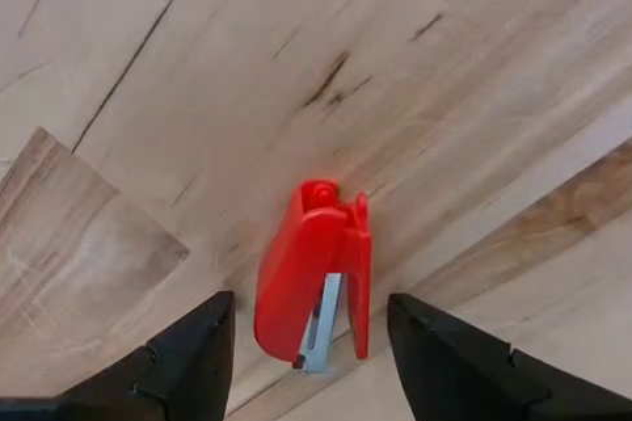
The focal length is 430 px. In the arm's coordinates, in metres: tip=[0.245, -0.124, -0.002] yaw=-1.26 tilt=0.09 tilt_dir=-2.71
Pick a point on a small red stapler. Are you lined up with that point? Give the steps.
Small red stapler: at (312, 274)
Going straight down, the gripper lands at: (312, 314)
Offset right in the picture ≈ -0.003 m
Offset up in the picture ≈ 0.021 m
Picture right, in the arm's axes = (cos(yaw), sin(yaw)) = (cos(-1.26), sin(-1.26)) = (0.306, -0.952)
Picture up, in the arm's axes = (-sin(yaw), cos(yaw)) = (0.952, 0.306)
Move = offset right * picture right + offset up * picture up = -0.003 * (0.306, -0.952) + 0.021 * (0.952, 0.306) = (0.019, 0.009) m
Target = tip + move = (0.245, -0.124) + (0.019, 0.009) = (0.264, -0.115) m
Distance to move = sqrt(0.019^2 + 0.009^2) = 0.021 m
Lined up (within 0.02 m)? 0.021 >= 0.02, so no
